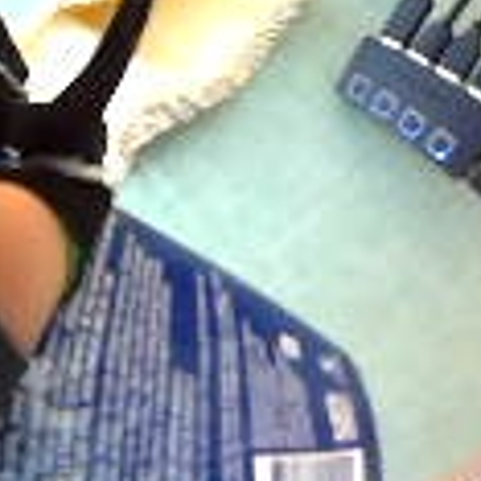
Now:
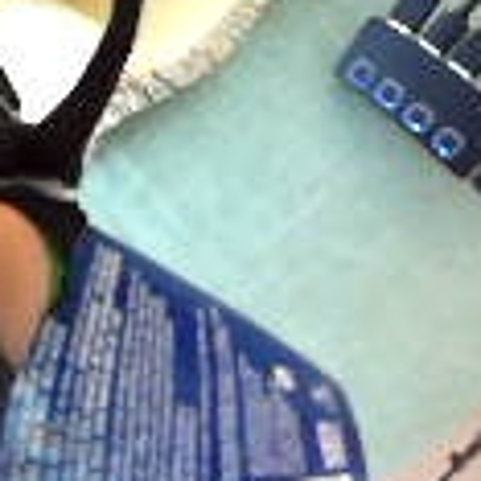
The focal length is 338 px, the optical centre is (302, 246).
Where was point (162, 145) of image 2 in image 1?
[189, 161]
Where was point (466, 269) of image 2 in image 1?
[478, 277]
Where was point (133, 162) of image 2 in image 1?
[164, 175]
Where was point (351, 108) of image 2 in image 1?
[354, 122]
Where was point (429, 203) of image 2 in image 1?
[435, 210]
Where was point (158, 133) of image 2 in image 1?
[185, 150]
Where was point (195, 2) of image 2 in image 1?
[216, 36]
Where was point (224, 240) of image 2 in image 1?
[238, 246]
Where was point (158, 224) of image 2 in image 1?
[181, 231]
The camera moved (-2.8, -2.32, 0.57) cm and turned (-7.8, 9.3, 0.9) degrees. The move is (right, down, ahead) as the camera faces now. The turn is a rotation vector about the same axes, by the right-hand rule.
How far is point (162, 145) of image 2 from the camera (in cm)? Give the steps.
Match in image 1: (189, 161)
Lens distortion: too large to triangulate
Estimated depth ≈ 18.3 cm
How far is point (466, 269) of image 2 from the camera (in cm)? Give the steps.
Match in image 1: (478, 277)
Lens distortion: too large to triangulate
Estimated depth ≈ 19.4 cm
